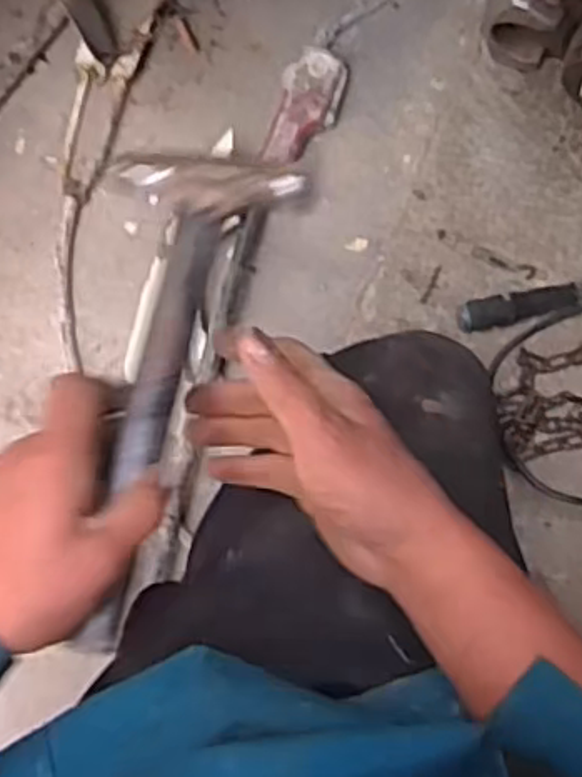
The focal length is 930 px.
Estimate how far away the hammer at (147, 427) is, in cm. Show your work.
Opposite edges: (150, 154), (106, 652)
Real size across the view: about 27.0 cm
Size in pixels = sqrt((150 - 106)^2 + (652 - 154)^2) = 500 px
Depth = focal length * real size / size in pixels = 930 * 27.0 / 500 = 50.2 cm
